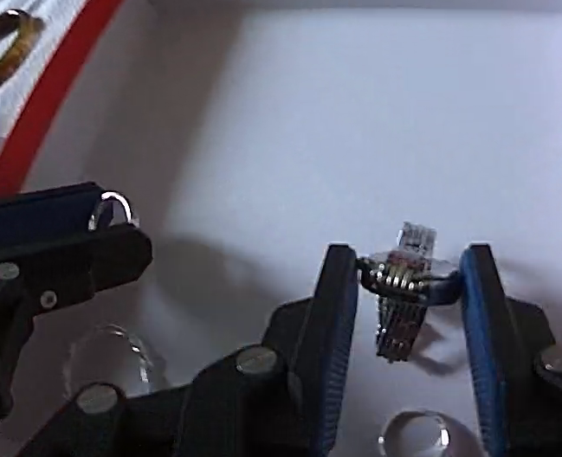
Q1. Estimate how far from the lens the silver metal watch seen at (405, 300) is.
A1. 4.6in

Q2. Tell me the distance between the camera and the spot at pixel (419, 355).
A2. 5.4in

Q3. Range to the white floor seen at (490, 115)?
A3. 6.2in

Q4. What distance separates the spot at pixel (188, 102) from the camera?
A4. 8.1in

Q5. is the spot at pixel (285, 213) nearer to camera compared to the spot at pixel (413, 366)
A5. No

